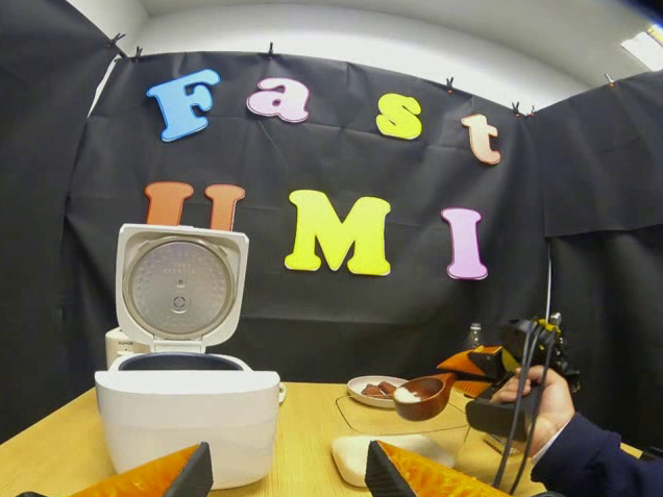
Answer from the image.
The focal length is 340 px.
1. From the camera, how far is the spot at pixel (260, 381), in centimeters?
34.3 cm.
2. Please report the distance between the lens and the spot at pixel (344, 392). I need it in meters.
0.781 m.
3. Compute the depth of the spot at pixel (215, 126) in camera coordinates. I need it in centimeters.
100.8 cm.
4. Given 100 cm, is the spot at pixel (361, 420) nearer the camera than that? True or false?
True.
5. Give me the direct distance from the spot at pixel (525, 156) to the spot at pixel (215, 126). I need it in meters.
1.161 m.
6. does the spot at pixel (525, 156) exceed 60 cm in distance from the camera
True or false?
True.
